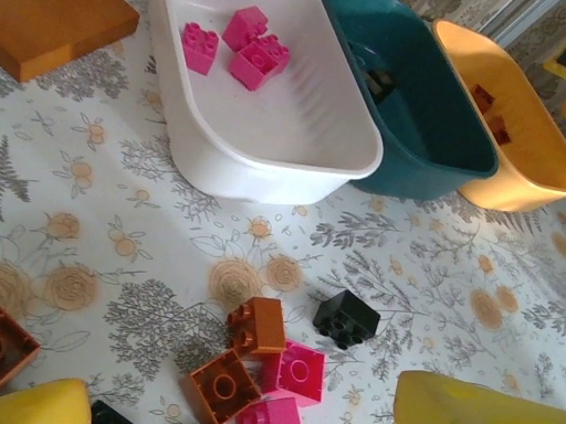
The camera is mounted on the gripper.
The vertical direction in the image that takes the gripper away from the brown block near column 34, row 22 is down.
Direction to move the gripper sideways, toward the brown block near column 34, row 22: left.
